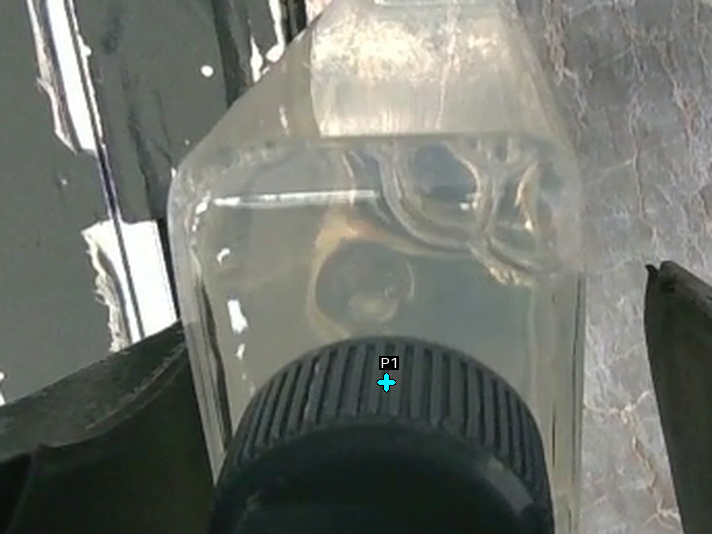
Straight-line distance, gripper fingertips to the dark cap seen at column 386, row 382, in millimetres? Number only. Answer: 71
